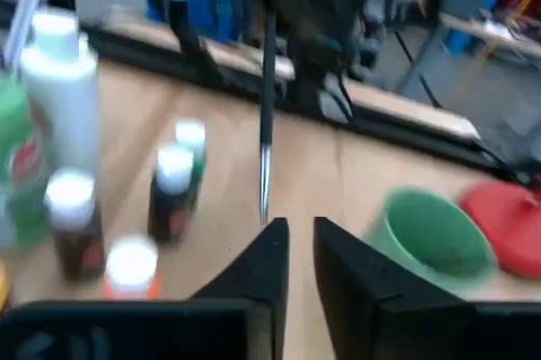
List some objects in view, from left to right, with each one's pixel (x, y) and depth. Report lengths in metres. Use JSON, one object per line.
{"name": "white bottle", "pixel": [59, 70], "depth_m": 0.231}
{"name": "small brown bottle", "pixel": [73, 207], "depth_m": 0.207}
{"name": "orange bottle with white cap", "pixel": [132, 261], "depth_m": 0.187}
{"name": "small brown bottle", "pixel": [172, 196], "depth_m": 0.262}
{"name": "small green bottle", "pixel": [191, 134], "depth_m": 0.276}
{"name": "green cup", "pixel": [423, 232], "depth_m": 0.276}

